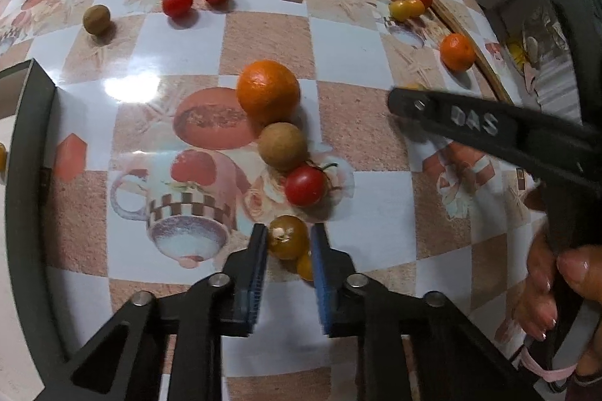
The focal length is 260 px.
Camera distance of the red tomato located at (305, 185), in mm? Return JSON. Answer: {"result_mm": 130}
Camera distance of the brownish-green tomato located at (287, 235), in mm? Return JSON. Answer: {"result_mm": 123}
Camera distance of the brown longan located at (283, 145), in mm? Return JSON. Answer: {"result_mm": 129}
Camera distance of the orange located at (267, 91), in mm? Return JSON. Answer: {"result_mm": 126}
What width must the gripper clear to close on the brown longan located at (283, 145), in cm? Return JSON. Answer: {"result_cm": 2.5}
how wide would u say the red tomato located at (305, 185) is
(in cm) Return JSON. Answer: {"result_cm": 2.3}
